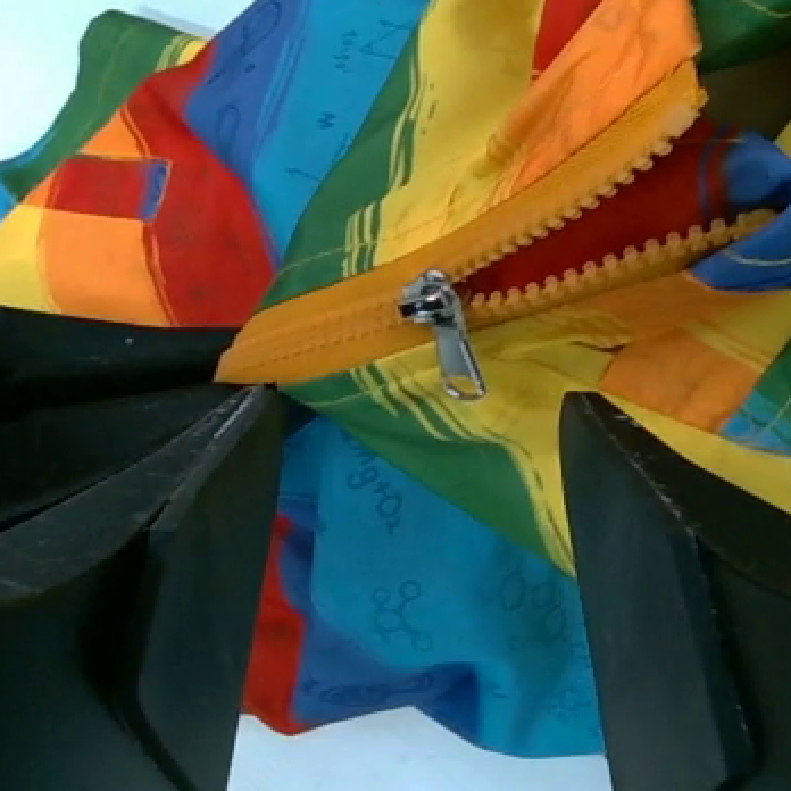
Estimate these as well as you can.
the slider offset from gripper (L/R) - Right: 0.4 centimetres
